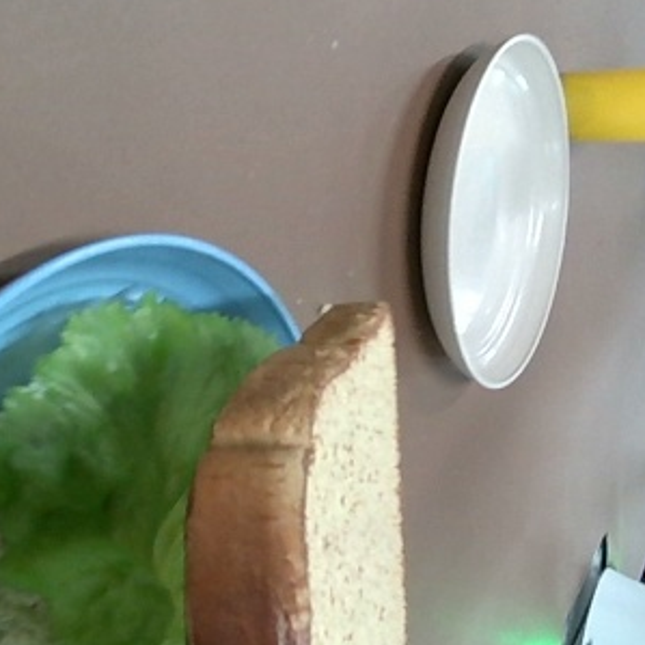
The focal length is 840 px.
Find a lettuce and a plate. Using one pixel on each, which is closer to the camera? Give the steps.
Lettuce: at (93, 449), depth ≈ 22.6 cm
Plate: at (495, 201), depth ≈ 50.2 cm
Compare the depths: 22.6 < 50.2
Closer: lettuce
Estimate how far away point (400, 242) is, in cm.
43.3
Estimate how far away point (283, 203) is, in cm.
34.0
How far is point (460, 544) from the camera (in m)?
0.56
